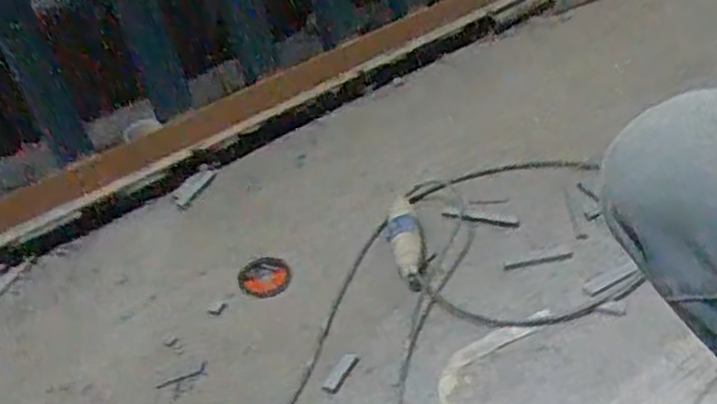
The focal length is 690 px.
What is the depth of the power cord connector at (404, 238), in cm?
107.6
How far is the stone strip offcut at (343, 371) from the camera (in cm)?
91.5
